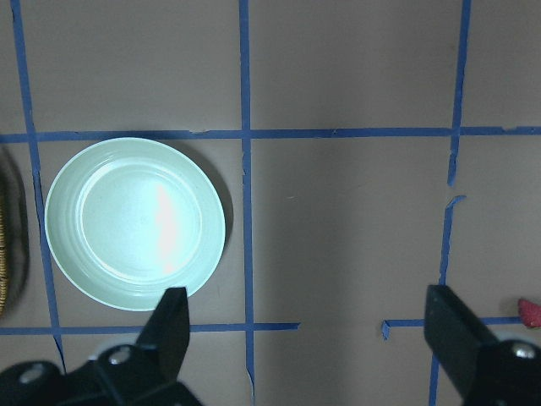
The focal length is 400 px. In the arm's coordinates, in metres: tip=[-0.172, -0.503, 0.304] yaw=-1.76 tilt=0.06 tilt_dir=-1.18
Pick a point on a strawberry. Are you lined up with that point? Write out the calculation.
Strawberry: at (528, 310)
Where the gripper would land: (281, 188)
Error right in the image ≈ 0.301 m
Error up in the image ≈ -0.157 m
Image right, in the arm's axes = (cos(yaw), sin(yaw)) = (cos(-1.76), sin(-1.76)) = (-0.188, -0.982)
Image up, in the arm's axes = (-sin(yaw), cos(yaw)) = (0.982, -0.188)
Move = error right × image right + error up × image up = 0.301 × (-0.188, -0.982) + (-0.157) × (0.982, -0.188) = (-0.211, -0.266) m
Goal = tip + move = (-0.172, -0.503) + (-0.211, -0.266) = (-0.383, -0.769) m
Distance to move = √((-0.211)² + (-0.266)²) = 0.340 m
Lined up (within 0.02 m)? 0.340 ≥ 0.02, so no
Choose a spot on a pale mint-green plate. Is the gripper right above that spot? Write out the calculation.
Pale mint-green plate: at (136, 224)
Where the gripper would land: (281, 188)
Error right in the image ≈ -0.169 m
Error up in the image ≈ -0.037 m
Image right, in the arm's axes = (cos(yaw), sin(yaw)) = (cos(-1.76), sin(-1.76)) = (-0.188, -0.982)
Image up, in the arm's axes = (-sin(yaw), cos(yaw)) = (0.982, -0.188)
Move = error right × image right + error up × image up = -0.169 × (-0.188, -0.982) + (-0.037) × (0.982, -0.188) = (-0.005, 0.173) m
Goal = tip + move = (-0.172, -0.503) + (-0.005, 0.173) = (-0.177, -0.330) m
Distance to move = √((-0.005)² + 0.173²) = 0.173 m
Lined up (within 0.02 m)? 0.173 ≥ 0.02, so no
